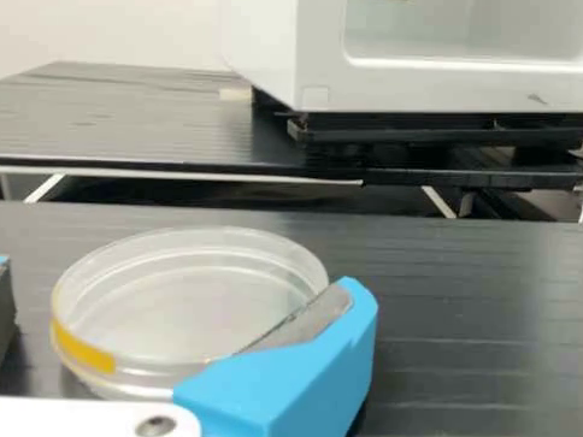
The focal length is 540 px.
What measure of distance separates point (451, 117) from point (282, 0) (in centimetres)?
15.0

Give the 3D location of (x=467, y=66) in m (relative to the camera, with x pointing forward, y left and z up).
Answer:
(0.390, -0.128, 0.110)

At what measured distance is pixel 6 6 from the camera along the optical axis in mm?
945

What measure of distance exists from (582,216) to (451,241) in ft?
0.683

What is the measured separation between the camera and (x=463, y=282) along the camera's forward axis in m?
0.221

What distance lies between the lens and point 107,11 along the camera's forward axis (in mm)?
955

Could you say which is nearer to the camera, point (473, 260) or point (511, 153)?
point (473, 260)

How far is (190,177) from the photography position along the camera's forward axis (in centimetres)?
39.9

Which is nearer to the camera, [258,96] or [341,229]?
[341,229]

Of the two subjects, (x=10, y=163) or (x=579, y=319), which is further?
(x=10, y=163)

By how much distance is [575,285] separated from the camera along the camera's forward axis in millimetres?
222

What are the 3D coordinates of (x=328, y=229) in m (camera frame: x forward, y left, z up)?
(0.271, -0.018, -0.005)

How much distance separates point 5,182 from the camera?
401 mm

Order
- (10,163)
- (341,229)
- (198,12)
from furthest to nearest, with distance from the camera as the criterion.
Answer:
(198,12) → (10,163) → (341,229)

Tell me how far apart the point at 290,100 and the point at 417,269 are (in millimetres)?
181

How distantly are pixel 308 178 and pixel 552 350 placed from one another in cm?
24.6

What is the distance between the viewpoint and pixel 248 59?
503 millimetres

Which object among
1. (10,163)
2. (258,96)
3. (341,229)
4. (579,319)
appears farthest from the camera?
(258,96)

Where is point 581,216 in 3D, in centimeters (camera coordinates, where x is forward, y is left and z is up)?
(41.0, -22.5, 0.2)

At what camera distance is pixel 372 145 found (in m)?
0.417

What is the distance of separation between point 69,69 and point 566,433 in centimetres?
85.0

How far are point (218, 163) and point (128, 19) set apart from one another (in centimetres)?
67.2

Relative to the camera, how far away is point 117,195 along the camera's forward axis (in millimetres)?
407
